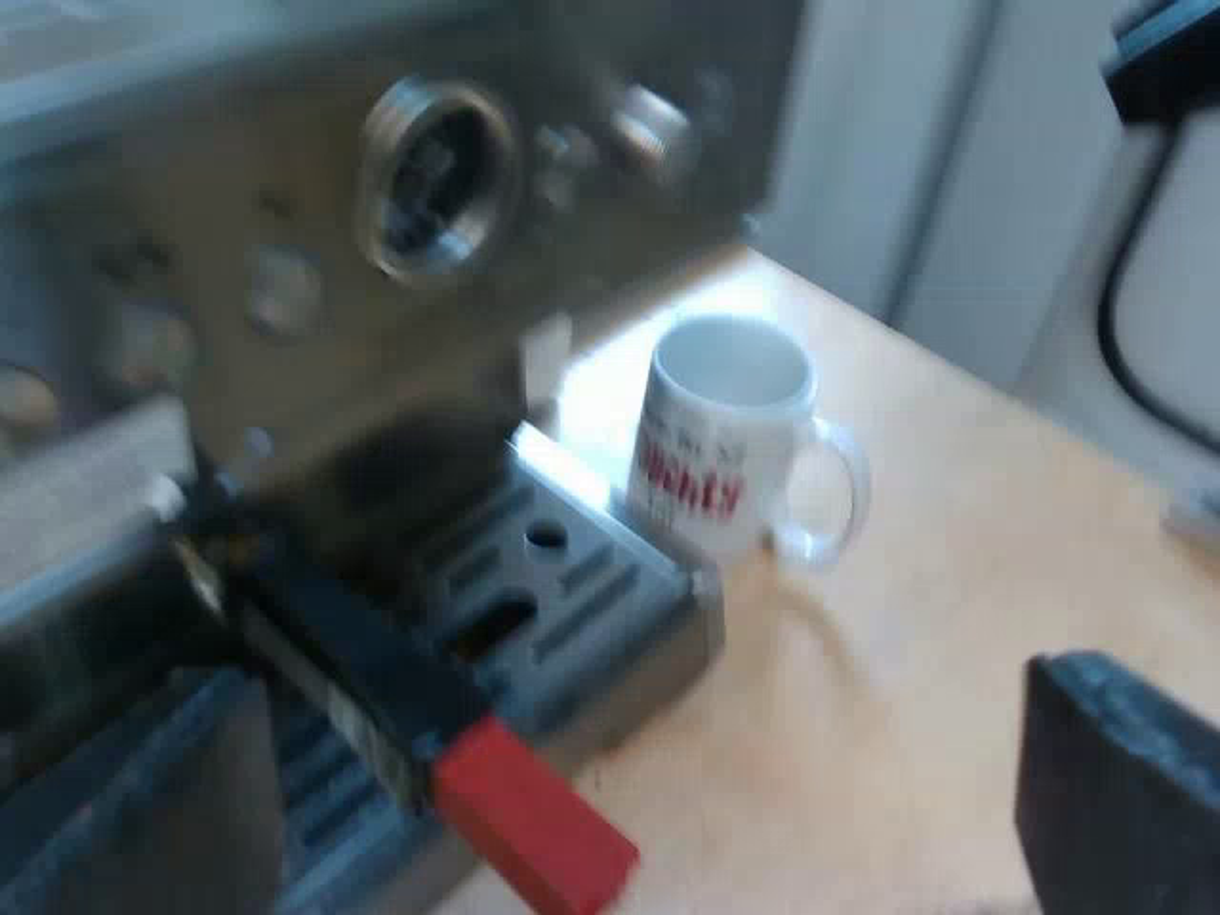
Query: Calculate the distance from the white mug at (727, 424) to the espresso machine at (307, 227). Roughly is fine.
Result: 30cm
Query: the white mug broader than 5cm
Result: Yes
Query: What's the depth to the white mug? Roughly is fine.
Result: 52cm
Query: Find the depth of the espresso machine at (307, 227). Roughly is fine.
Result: 24cm
